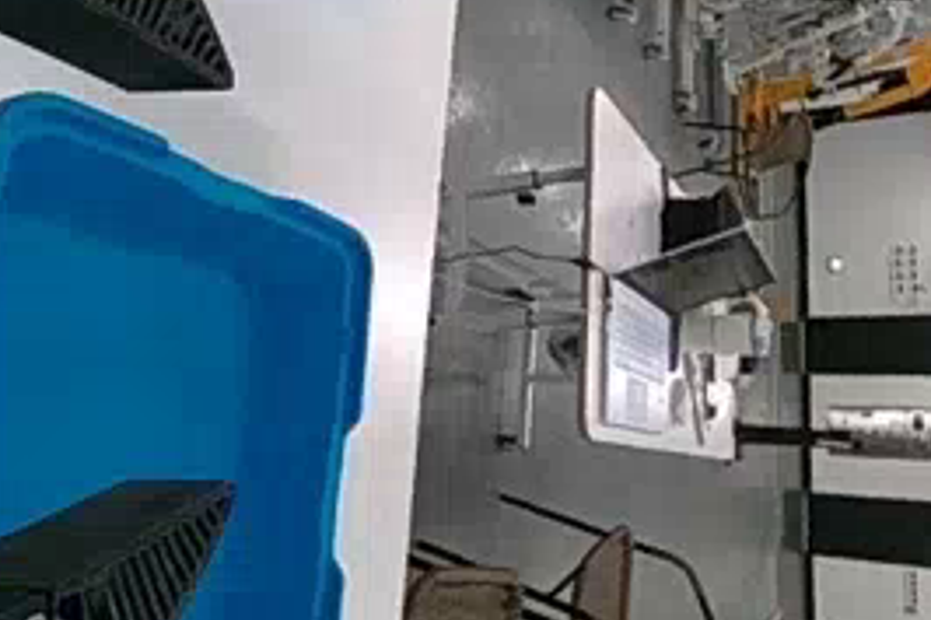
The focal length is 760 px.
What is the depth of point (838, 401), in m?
7.619
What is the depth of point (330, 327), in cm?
47.0
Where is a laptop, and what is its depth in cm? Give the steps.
Position in the image: (719, 267)
Opposite edges: (605, 400), (725, 232)
Span in the image = sqrt((725 - 605)^2 + (400 - 232)^2) = 206 px
Physical span: about 33.2 cm
Distance from the camera = focal length * physical span / span in the image = 760 * 33.2 / 206 = 122.5 cm
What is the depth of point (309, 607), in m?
0.432
